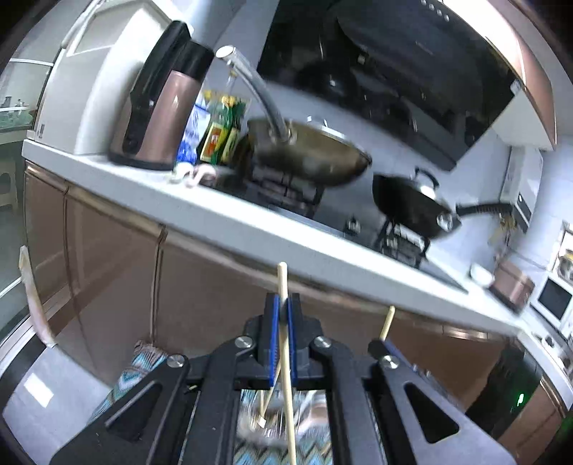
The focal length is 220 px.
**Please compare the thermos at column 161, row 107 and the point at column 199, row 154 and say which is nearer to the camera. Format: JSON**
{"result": "thermos at column 161, row 107"}

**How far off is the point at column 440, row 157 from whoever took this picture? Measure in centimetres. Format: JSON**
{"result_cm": 69.1}

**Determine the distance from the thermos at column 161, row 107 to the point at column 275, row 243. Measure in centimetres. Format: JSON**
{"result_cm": 29.5}

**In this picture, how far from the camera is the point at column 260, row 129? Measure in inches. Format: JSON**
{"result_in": 16.4}

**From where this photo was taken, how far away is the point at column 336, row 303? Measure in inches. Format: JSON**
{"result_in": 12.3}

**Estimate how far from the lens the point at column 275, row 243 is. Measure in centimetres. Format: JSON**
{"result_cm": 27.6}

